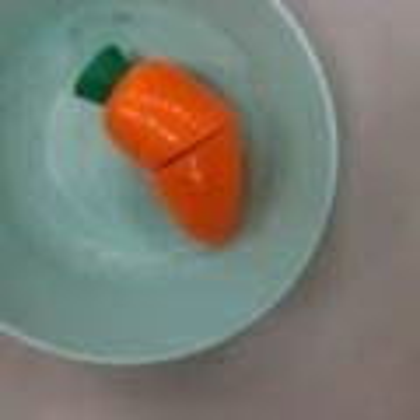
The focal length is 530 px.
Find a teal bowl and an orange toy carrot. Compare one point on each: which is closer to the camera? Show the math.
Teal bowl: at (92, 267), depth ≈ 20.2 cm
Orange toy carrot: at (159, 117), depth ≈ 16.6 cm
Comparison: 16.6 < 20.2
Closer to the camera: orange toy carrot
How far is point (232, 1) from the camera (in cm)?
16.7
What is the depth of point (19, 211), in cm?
19.7
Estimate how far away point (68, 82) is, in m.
0.20
